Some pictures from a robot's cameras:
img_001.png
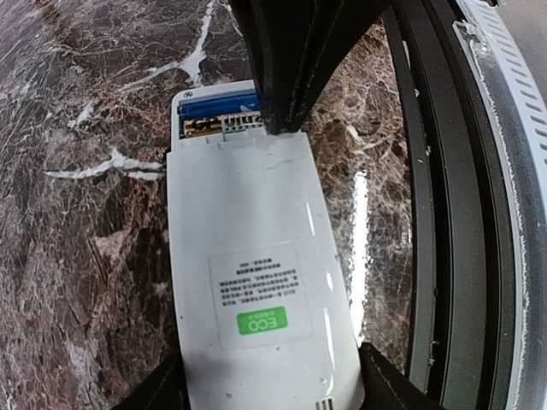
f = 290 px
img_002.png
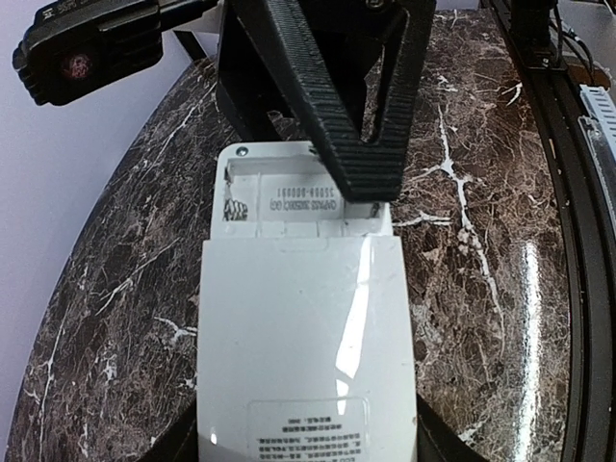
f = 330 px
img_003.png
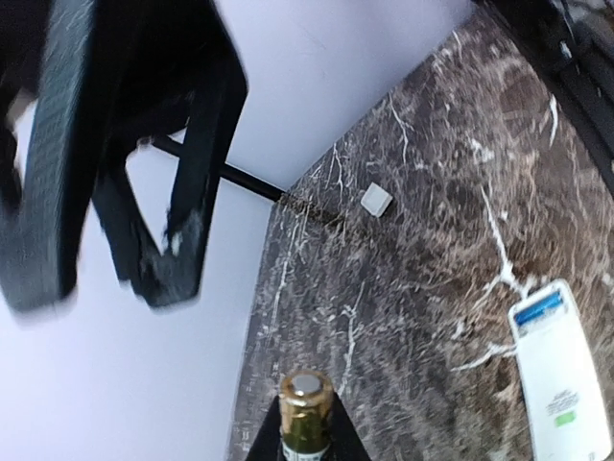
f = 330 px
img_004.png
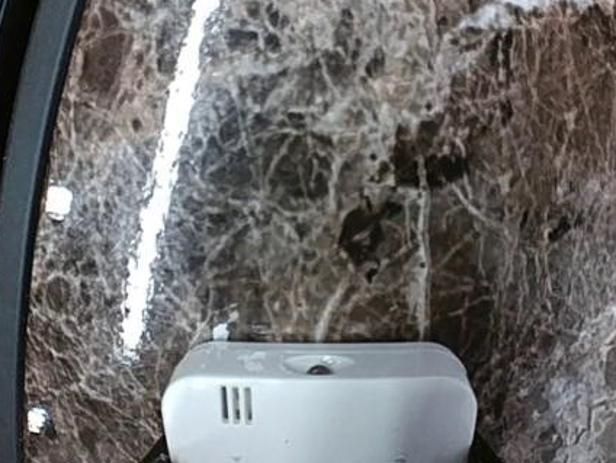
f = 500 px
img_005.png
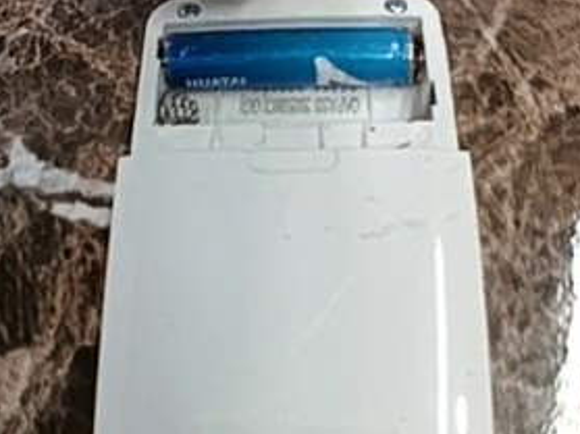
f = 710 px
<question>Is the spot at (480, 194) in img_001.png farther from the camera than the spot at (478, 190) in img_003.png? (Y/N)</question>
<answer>N.</answer>
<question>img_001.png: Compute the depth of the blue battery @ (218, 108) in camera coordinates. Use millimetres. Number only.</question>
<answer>116</answer>
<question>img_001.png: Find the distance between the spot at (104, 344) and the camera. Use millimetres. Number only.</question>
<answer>97</answer>
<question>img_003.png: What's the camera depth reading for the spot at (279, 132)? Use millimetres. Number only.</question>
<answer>803</answer>
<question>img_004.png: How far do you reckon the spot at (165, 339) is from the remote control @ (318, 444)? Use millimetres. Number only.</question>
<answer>36</answer>
